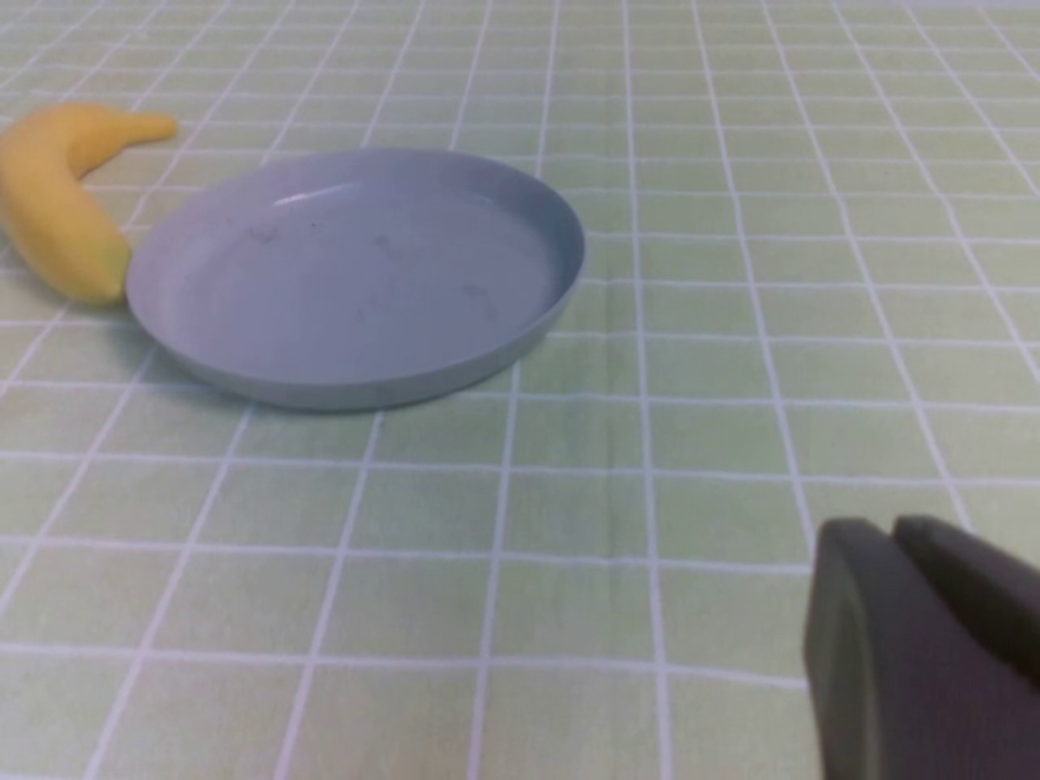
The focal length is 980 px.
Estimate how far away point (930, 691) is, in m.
0.08
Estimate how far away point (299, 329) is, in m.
0.40
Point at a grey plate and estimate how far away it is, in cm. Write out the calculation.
Location: (369, 277)
Edge pixels: (129, 302), (584, 258)
Size in pixels = √((584 − 129)² + (302 − 258)²) = 457 px
Physical size ≈ 18.5 cm
Distance from the camera = focal length × physical size / size in pixels = 980 × 18.5 / 457 = 39.7 cm
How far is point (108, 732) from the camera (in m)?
0.27
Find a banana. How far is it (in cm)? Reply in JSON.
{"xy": [59, 228], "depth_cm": 41.0}
